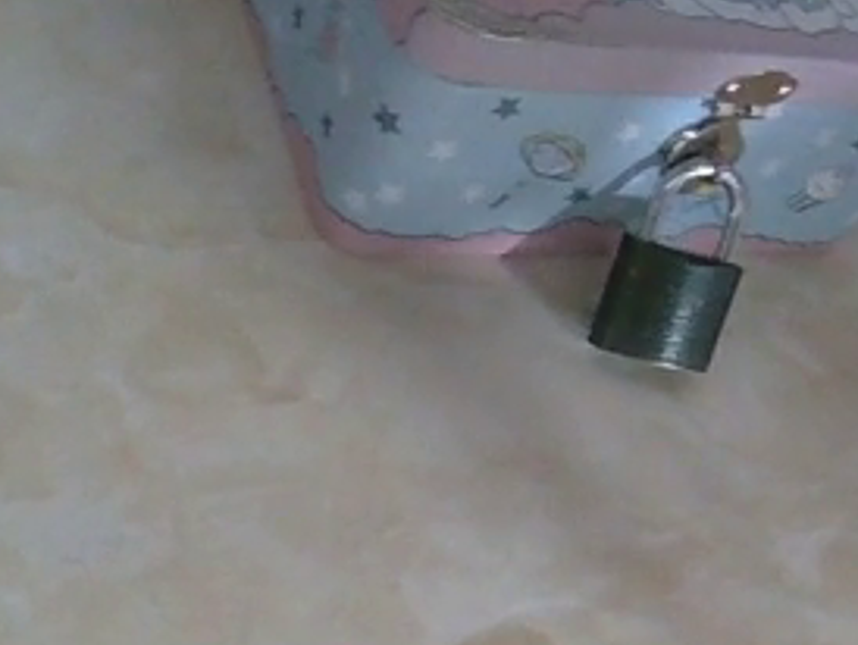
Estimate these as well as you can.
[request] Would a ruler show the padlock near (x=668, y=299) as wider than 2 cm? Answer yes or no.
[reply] yes
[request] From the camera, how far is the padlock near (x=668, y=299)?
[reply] 29.6 cm
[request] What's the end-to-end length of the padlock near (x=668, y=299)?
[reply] 5.0 cm
